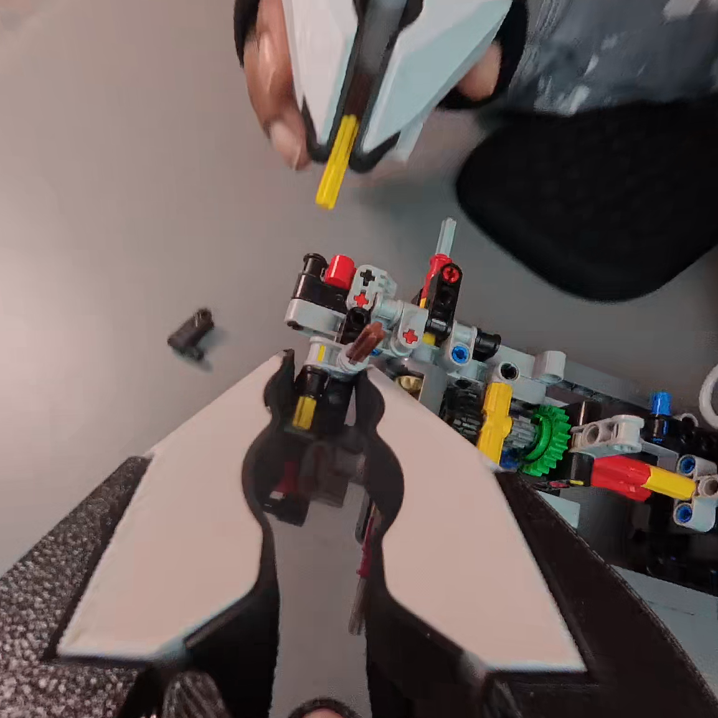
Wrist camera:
the black connector at (192, 333) camera depth:
21.7 cm
distance from camera to pixel (613, 316):
26.9 cm
nearer of pixel (141, 226) and the brown axle at (367, 339):
The brown axle at (367, 339)
depth at the half-built Lego car at (629, 466):
15.8 cm
the yellow axle at (334, 171) or pixel (547, 194) farther away:
Pixel (547, 194)
